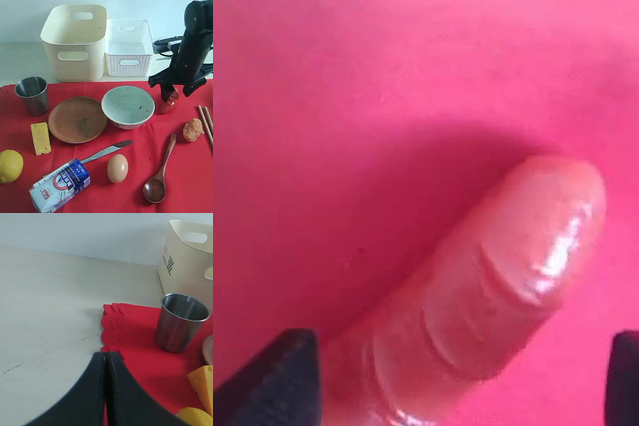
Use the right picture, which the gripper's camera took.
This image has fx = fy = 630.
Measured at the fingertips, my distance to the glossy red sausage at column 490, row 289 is 17 millimeters.
